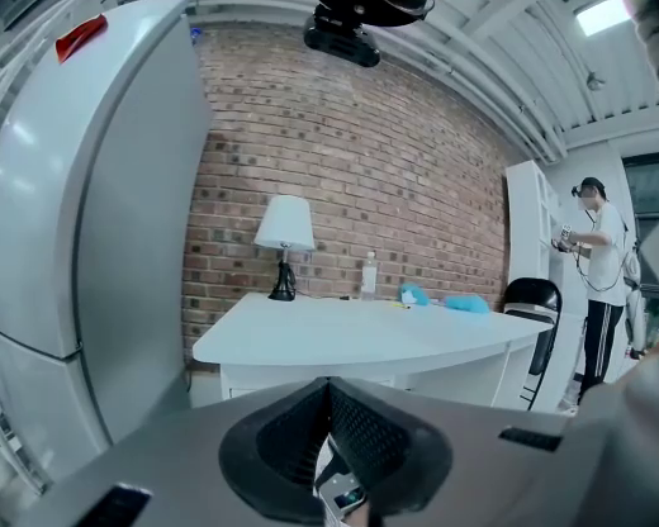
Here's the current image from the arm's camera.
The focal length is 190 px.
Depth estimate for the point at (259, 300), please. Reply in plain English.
It's 60.2 cm away.
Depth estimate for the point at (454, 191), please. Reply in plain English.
It's 111.5 cm away.
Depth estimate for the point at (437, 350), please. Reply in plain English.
It's 30.2 cm away.
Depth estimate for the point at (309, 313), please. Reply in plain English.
It's 51.0 cm away.
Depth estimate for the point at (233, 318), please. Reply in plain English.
It's 36.7 cm away.
